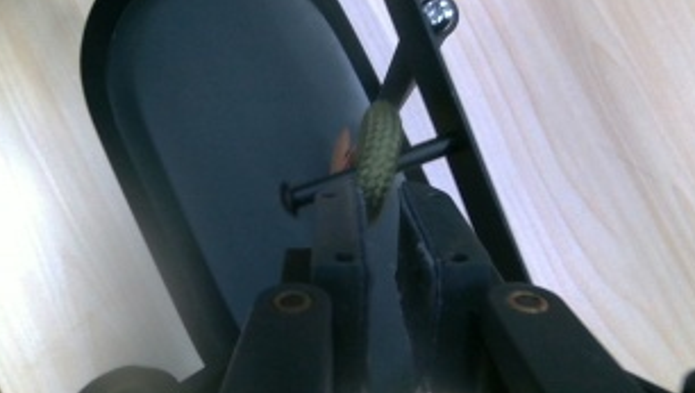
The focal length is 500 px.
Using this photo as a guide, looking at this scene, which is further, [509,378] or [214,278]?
[214,278]

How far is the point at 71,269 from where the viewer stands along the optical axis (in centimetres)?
29.5

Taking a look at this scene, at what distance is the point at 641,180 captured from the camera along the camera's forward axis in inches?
12.01

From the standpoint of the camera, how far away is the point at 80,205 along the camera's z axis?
0.972 ft

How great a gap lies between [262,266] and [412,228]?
0.727 ft

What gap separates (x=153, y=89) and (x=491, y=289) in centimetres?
27.7

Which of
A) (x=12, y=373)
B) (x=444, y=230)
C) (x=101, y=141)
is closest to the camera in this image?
(x=444, y=230)

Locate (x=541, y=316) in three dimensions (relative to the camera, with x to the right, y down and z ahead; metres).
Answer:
(0.026, 0.016, 0.066)

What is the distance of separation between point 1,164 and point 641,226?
0.39 metres

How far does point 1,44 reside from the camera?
297mm

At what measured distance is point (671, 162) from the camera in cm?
30.5

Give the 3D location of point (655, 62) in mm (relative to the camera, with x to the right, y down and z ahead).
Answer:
(189, -83, 306)

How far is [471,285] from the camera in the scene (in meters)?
0.07

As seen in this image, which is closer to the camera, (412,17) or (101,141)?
(412,17)

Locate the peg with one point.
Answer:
(330, 185)

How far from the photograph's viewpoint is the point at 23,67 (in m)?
0.30

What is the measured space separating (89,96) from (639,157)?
327 mm

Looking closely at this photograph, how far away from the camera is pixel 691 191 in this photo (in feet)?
1.00
